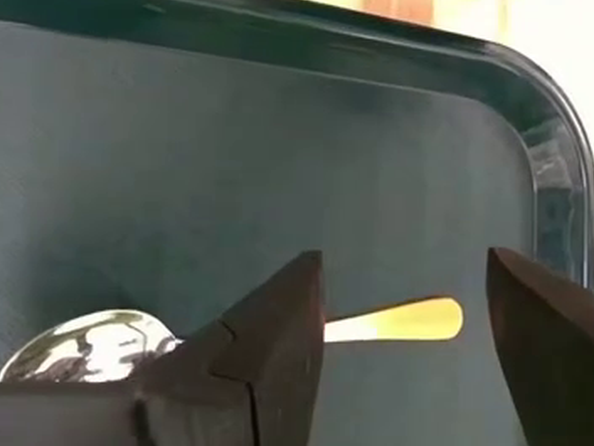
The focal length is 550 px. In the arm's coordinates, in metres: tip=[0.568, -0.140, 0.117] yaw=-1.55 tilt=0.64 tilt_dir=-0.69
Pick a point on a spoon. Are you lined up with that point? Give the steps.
Spoon: pixel (384, 322)
Spot straight below the gripper: (256, 261)
Error right in the image ≈ 0.055 m
Error up in the image ≈ -0.026 m
Image right, in the arm's axes = (cos(yaw), sin(yaw)) = (cos(-1.55), sin(-1.55)) = (0.021, -1.000)
Image up, in the arm's axes = (-sin(yaw), cos(yaw)) = (1.000, 0.021)
Move = error right * image right + error up * image up = 0.055 * (0.021, -1.000) + (-0.026) * (1.000, 0.021) = (-0.025, -0.056) m
Goal = tip + move = (0.568, -0.140) + (-0.025, -0.056) = (0.543, -0.196) m
Distance to move = sqrt((-0.025)^2 + (-0.056)^2) = 0.061 m
Lined up (within 0.02 m)? 0.061 >= 0.02, so no
